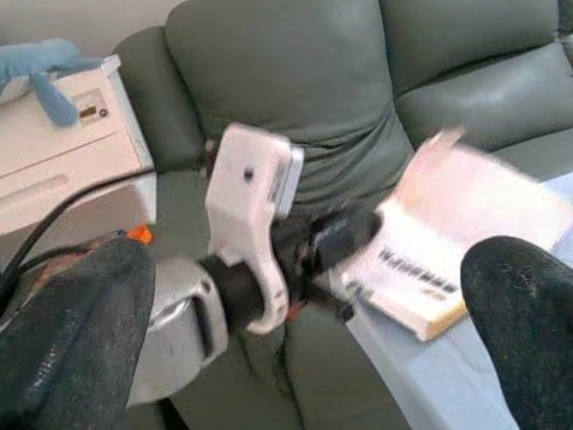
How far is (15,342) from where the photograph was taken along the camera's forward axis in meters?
0.064

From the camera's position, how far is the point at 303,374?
78.4 centimetres

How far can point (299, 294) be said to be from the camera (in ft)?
0.956

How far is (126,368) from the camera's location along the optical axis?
0.083 m

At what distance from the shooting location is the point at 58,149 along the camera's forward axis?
865 millimetres

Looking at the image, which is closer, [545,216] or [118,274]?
[118,274]

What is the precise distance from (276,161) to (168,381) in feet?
0.402

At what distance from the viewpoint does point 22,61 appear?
0.815m

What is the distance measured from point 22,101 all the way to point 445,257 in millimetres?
780

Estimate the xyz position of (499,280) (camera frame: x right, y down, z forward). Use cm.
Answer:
(3.8, 1.2, 8.9)

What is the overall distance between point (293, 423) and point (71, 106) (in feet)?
2.245

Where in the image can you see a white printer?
(16, 157)

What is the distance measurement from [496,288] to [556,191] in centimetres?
38.3

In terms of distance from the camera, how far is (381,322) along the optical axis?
0.320m

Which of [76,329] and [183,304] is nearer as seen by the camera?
[76,329]

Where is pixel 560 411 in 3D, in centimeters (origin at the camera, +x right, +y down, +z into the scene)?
(4.0, 2.9, 7.2)

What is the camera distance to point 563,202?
1.289 ft

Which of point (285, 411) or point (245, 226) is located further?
point (285, 411)
